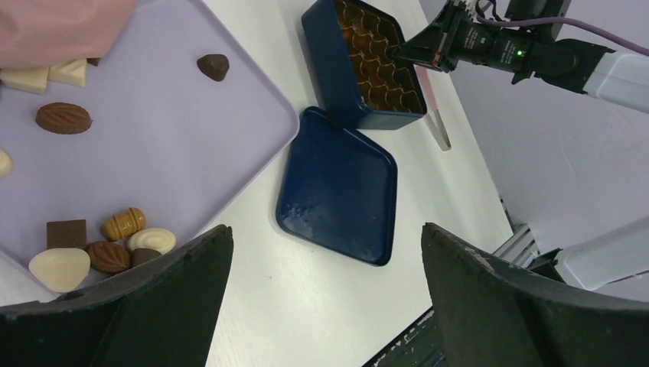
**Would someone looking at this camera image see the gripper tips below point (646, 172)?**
Yes.

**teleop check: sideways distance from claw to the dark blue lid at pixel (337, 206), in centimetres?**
Close to 1.3 centimetres right.

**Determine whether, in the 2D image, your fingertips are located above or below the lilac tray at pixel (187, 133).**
In the 2D image, the fingertips are below the lilac tray at pixel (187, 133).

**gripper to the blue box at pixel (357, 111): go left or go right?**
I'd say right.

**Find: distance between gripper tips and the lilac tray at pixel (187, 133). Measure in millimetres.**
253 millimetres in a straight line.

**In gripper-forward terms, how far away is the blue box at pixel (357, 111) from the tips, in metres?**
About 0.274 metres.

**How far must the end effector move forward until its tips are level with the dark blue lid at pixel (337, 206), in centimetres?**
17.9 centimetres.

